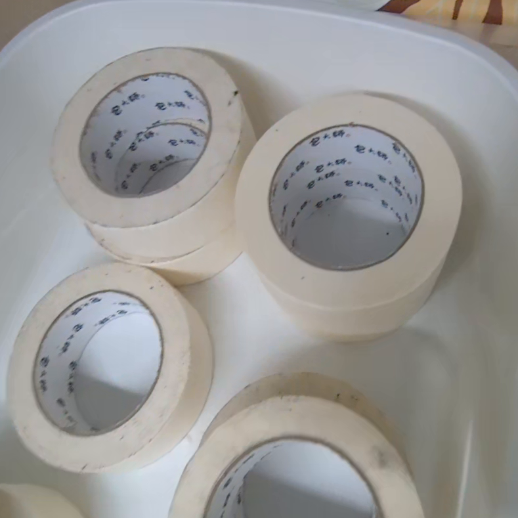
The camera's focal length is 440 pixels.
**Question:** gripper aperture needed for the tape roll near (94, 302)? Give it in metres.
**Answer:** About 0.119 m, judging by the image.

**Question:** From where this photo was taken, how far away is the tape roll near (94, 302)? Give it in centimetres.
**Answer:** Somewhere near 27.8 cm.

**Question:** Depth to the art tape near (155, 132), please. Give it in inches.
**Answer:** About 12.1 in.

